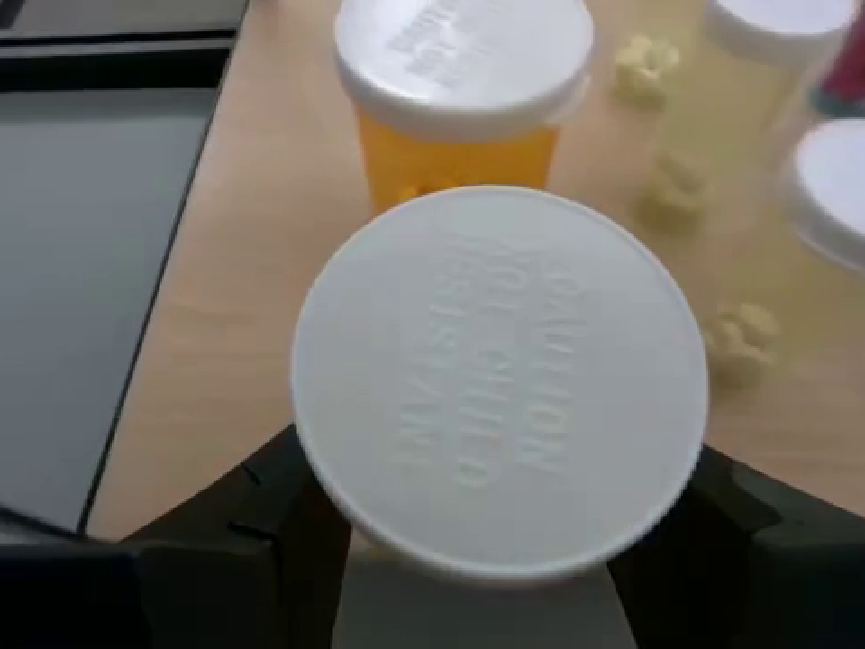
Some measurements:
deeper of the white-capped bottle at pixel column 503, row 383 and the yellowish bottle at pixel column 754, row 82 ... The yellowish bottle
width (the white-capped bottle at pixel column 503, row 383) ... 1.7 inches
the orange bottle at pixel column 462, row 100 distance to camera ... 3.8 inches
